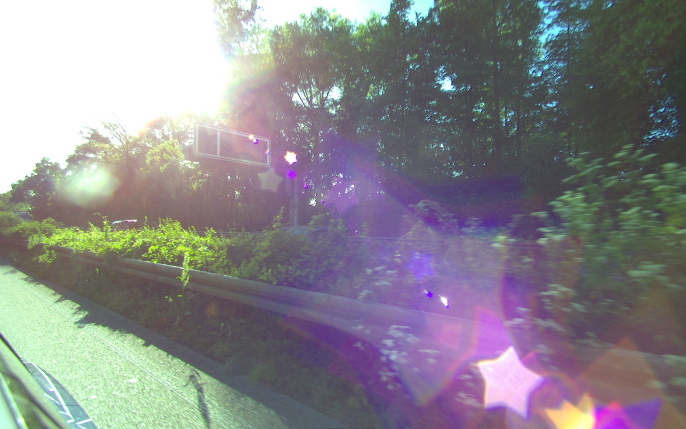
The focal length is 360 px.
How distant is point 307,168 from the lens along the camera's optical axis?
27.9 metres

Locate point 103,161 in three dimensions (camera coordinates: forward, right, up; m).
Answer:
(65.71, -43.14, 9.29)

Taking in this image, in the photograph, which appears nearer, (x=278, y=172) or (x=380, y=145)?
(x=380, y=145)

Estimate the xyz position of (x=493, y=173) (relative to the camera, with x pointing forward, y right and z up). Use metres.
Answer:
(18.20, 7.97, 1.97)

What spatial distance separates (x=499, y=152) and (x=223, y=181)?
29.4 meters

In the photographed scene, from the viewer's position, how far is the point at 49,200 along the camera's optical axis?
7595 centimetres

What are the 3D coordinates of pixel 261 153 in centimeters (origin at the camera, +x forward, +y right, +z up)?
(2442, -522, 399)

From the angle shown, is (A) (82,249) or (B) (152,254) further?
(A) (82,249)

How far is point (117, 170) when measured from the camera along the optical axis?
60.4m

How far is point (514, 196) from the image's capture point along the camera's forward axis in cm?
1755

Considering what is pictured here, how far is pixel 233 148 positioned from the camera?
74.1 feet

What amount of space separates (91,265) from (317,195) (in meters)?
19.7

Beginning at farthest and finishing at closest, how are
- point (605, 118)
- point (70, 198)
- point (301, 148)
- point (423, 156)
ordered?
1. point (70, 198)
2. point (301, 148)
3. point (423, 156)
4. point (605, 118)

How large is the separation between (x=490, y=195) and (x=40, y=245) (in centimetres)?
1891

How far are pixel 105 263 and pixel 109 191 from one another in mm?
62645

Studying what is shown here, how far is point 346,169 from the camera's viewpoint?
22921 millimetres

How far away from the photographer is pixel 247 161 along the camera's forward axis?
23499 millimetres

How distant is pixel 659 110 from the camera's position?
49.4 ft

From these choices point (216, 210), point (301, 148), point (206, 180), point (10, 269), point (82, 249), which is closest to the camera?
point (82, 249)

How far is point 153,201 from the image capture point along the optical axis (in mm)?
45673

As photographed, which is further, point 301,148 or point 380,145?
point 301,148

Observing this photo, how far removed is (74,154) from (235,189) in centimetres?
5132

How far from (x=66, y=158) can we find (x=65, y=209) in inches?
403
